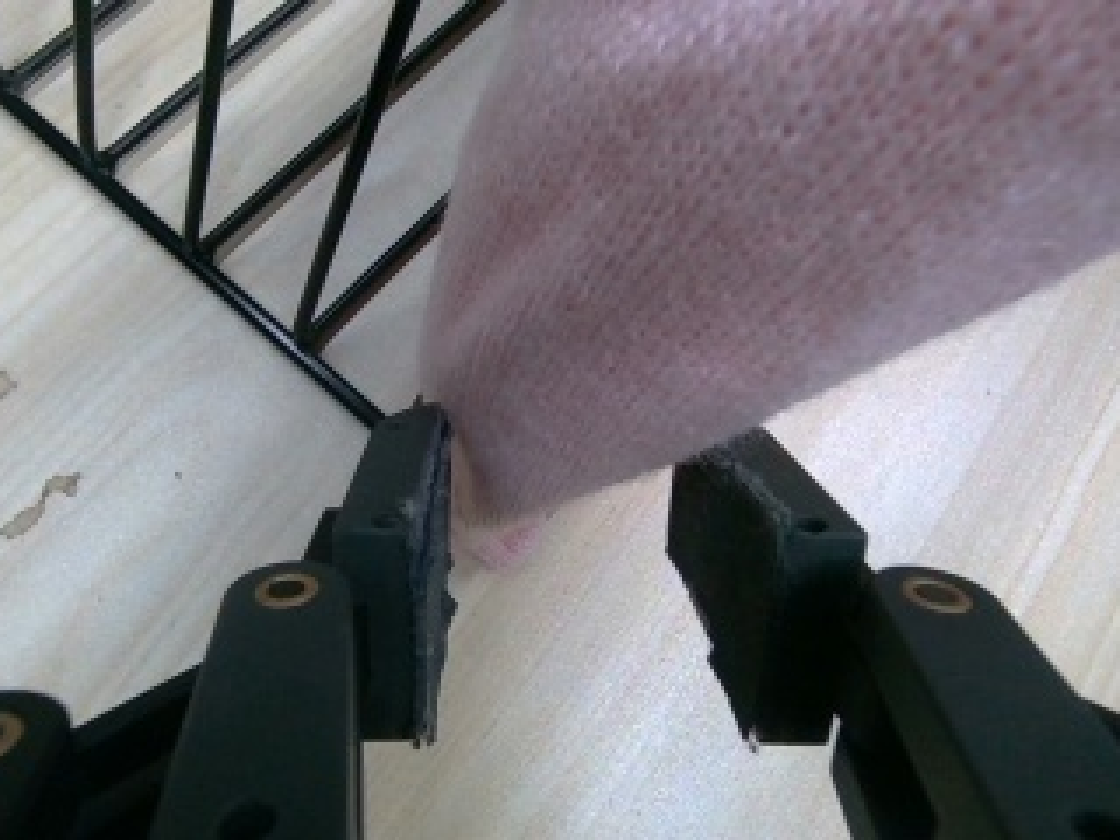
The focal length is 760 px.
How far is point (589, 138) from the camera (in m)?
0.069
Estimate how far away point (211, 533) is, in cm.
16.2
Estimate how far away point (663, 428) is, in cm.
8.2
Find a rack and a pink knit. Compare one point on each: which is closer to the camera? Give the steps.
Rack: at (194, 239), depth ~ 16.7 cm
Pink knit: at (778, 180), depth ~ 6.0 cm
Comparison: 6.0 < 16.7
Closer: pink knit
